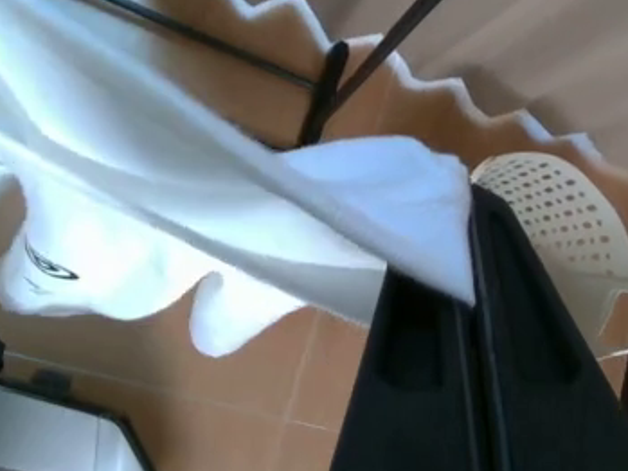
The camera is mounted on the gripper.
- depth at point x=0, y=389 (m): 0.92
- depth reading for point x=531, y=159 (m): 1.08
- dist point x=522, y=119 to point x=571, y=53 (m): 0.41
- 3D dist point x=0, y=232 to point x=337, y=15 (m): 0.76
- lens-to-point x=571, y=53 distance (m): 1.03
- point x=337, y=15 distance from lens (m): 1.21
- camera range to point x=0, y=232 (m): 1.18
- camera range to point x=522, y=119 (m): 1.44
